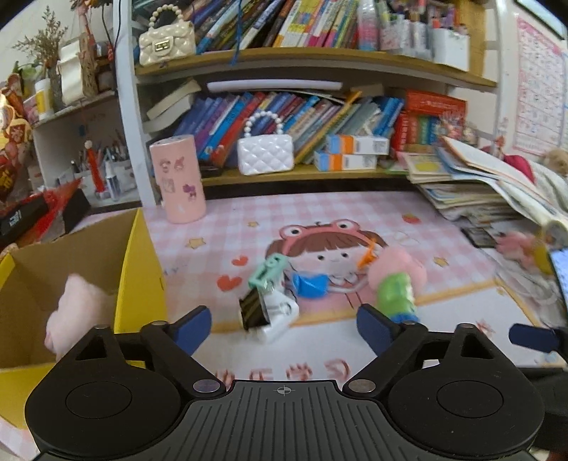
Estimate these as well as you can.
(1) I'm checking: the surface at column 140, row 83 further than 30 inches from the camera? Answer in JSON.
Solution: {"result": false}
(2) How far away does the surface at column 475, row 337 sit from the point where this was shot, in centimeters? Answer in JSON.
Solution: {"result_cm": 7.4}
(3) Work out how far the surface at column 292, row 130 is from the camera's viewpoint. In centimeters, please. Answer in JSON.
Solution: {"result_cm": 57.7}
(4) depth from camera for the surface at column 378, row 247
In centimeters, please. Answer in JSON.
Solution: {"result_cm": 39.8}
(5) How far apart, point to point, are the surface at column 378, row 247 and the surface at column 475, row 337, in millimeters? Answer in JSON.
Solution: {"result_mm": 334}
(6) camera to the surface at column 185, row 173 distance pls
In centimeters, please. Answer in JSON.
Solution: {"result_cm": 43.8}
